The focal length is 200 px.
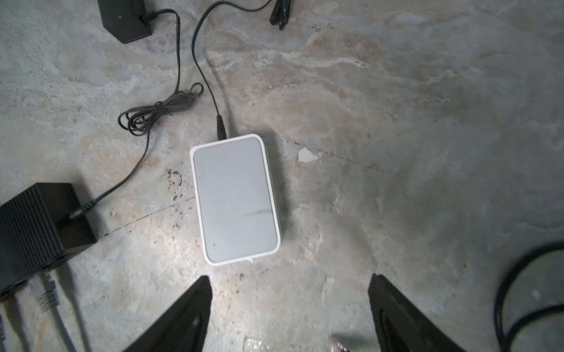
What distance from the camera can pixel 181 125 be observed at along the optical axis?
211 mm

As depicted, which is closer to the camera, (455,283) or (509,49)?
(455,283)

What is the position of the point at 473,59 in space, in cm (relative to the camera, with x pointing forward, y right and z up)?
(21.0, 19.4, 11.3)

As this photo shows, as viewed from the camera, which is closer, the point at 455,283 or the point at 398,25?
the point at 455,283

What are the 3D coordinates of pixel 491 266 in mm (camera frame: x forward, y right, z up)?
(189, 191, -84)

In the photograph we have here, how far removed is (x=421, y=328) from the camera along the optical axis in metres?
0.07

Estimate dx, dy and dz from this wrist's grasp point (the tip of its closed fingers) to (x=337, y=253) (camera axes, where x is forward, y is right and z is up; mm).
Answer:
(100, 47, -23)

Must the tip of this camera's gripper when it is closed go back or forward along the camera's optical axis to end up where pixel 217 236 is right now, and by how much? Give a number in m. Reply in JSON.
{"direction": "forward", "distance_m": 0.083}

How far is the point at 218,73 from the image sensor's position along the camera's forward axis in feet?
0.71

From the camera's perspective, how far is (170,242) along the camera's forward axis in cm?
20.0

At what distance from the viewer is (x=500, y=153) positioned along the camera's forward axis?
19.9 cm

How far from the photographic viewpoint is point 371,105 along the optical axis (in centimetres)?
20.8

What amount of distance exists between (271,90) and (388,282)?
19.0cm

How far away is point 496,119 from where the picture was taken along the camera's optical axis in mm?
203

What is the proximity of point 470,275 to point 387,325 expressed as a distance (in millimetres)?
176

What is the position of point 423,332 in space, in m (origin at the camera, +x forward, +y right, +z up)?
(0.063, 0.042, -0.048)

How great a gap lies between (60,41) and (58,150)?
4.67 inches

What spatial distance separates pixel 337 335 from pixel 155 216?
0.687ft

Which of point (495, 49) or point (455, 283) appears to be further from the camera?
point (495, 49)

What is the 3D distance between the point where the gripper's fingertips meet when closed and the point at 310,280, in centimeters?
11.1

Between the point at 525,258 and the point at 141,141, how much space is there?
15.71 inches

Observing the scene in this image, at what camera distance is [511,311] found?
18.5 cm

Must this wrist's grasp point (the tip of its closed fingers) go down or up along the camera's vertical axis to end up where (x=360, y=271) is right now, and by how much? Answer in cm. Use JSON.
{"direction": "down", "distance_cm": 3.9}

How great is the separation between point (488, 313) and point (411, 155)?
0.15 meters

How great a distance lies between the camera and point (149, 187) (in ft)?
0.68
